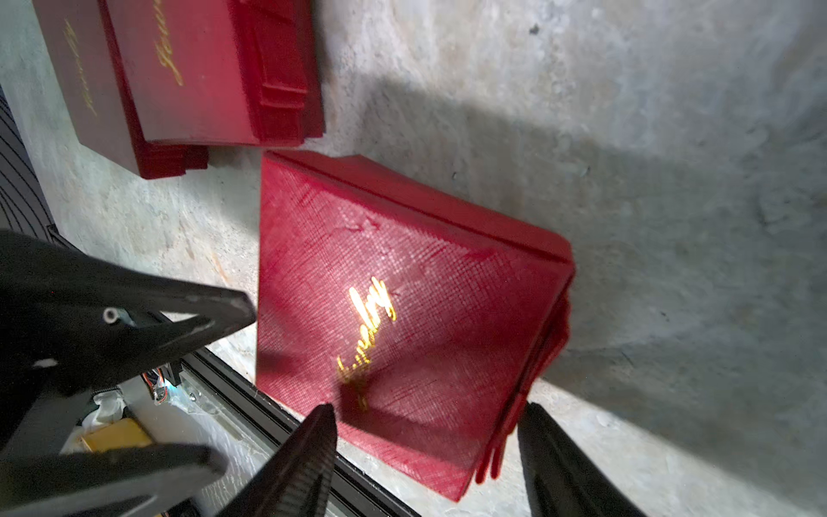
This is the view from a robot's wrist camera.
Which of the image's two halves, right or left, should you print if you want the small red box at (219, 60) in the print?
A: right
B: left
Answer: B
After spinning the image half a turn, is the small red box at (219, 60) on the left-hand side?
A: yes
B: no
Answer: B
